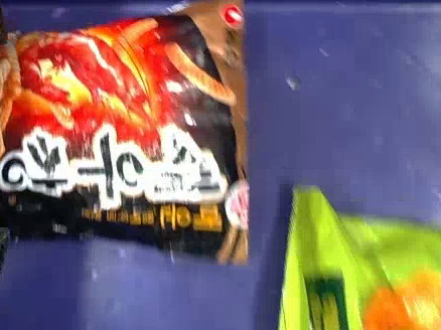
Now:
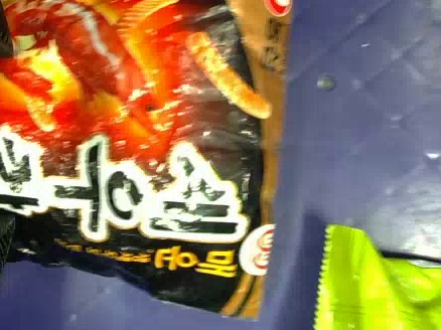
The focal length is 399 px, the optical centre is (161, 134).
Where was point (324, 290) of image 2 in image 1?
[292, 239]
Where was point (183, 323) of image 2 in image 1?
[185, 276]
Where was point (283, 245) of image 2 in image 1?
[263, 211]
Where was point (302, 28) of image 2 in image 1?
[272, 42]
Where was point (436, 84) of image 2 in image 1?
[377, 80]
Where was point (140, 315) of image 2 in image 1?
[151, 271]
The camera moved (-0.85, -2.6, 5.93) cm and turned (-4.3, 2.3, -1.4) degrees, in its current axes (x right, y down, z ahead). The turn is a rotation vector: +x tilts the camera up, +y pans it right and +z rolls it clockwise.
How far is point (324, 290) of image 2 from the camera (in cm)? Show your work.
Match in image 1: (292, 239)
Lens distortion: small
Without the rotation = (292, 239) rotated by (4.3, -2.3, 1.4) degrees = (270, 209)
Parallax in y = 209 − 290 = -81 px
Pixels from centre = 209 − 134 = 75 px
Depth = (focal length × move down − pixels from centre × move ahead) ÷ parallax = (399 × (-2.6) − 75 × 5.93) ÷ (-81) = (-1037.4 − 444.75) ÷ (-81) = -1482.15 ÷ (-81) = 18.3 cm
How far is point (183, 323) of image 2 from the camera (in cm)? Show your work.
Match in image 1: (185, 276)
Lens distortion: small
Without the rotation = (185, 276) rotated by (4.3, -2.3, 1.4) degrees = (166, 243)
Parallax in y = 243 − 323 = -80 px
Pixels from centre = 243 − 134 = 109 px
Depth = (focal length × move down − pixels from centre × move ahead) ÷ parallax = (399 × (-2.6) − 109 × 5.93) ÷ (-80) = (-1037.4 − 646.37) ÷ (-80) = -1683.77 ÷ (-80) = 21.0 cm
